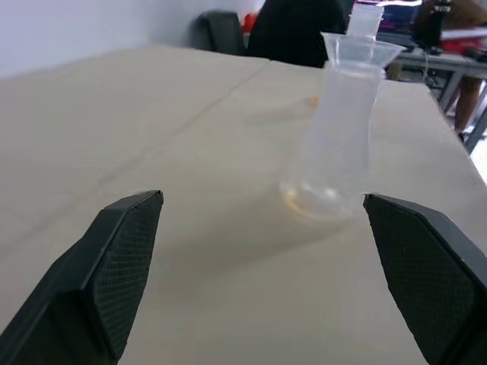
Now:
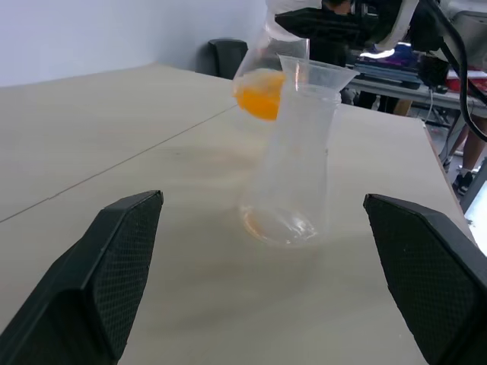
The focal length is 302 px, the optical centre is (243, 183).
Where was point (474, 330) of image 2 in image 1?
on the gripper
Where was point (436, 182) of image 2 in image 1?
[450, 146]
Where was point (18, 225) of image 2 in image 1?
[71, 220]
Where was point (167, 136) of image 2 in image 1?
[185, 119]
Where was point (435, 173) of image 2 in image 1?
[447, 138]
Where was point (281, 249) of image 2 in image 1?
[326, 223]
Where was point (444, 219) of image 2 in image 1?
on the gripper
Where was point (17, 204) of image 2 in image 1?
[62, 200]
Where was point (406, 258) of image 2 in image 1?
on the gripper
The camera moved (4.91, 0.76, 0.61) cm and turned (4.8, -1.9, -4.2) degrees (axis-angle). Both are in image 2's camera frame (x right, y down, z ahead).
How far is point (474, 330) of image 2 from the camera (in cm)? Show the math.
In image 1: it moves with the camera, so can't triangulate
Depth by eye ≈ 5.8 cm
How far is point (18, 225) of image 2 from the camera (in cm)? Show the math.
In image 1: (71, 220)
Lens distortion: small
With the camera's turn undone = (71, 220) rotated by (-4.8, 1.9, 4.2) degrees = (79, 233)
Disparity in x = 79 − 18 = 61 px
Pixels from centre = 79 − 243 = -164 px
Depth = (focal length × move right − pixels from centre × move ahead) / disparity = (302 × 4.91 − (-164) × 0.61) / 61 = (1482.82 − (-100.04)) / 61 = 1582.86 / 61 = 25.9 cm
